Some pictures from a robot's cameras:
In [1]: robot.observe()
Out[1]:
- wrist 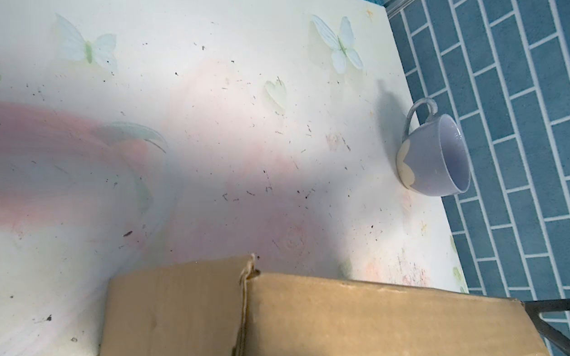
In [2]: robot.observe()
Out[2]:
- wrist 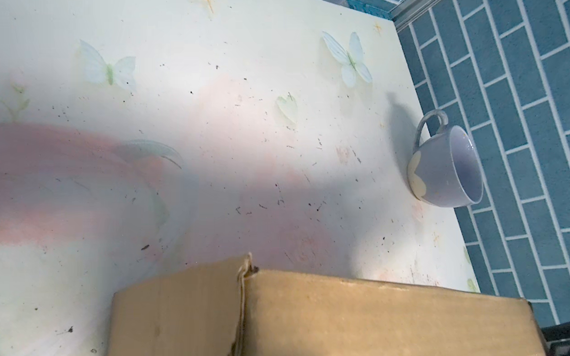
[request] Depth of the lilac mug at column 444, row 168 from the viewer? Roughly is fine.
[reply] Around 481 mm
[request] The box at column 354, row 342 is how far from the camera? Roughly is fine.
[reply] Around 104 mm
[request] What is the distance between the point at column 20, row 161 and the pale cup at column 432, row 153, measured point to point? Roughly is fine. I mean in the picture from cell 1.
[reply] Around 488 mm
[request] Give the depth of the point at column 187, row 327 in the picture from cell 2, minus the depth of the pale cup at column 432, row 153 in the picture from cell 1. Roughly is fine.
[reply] -382 mm
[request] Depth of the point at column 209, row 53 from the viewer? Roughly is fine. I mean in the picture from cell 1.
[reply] Around 320 mm
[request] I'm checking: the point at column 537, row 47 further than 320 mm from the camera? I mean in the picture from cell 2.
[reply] Yes
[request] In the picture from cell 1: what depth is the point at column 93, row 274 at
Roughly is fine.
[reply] Around 192 mm
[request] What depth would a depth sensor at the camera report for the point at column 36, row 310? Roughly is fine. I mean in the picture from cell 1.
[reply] Around 165 mm
